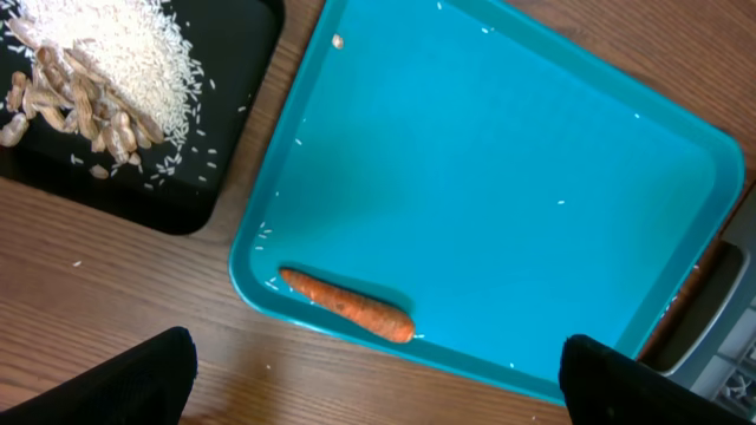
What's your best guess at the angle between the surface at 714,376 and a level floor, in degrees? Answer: 57 degrees.
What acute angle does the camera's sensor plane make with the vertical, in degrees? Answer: 72 degrees.
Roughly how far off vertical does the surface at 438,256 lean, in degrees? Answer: 90 degrees.
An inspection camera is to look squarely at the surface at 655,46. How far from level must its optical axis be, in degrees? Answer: 90 degrees.
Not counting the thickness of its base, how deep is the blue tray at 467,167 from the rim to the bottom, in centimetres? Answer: 1.3 cm.
